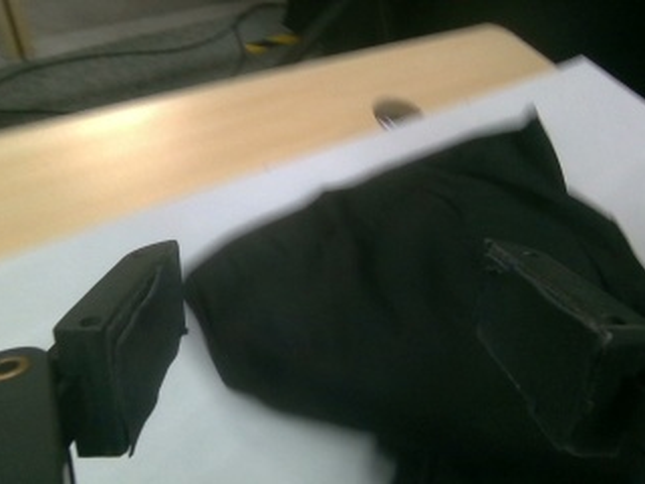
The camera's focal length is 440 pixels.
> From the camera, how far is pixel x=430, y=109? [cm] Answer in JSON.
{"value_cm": 39.0}
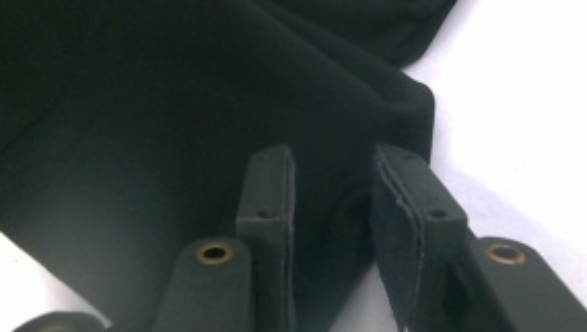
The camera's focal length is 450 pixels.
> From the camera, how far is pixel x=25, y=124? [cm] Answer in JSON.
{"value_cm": 12.1}
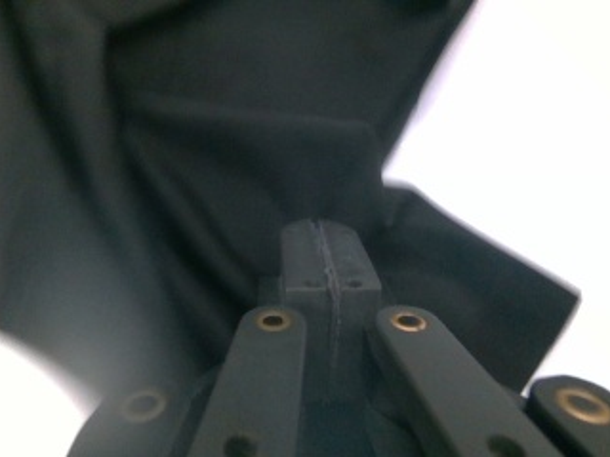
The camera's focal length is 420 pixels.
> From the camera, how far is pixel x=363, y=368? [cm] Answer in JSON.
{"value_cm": 8.0}
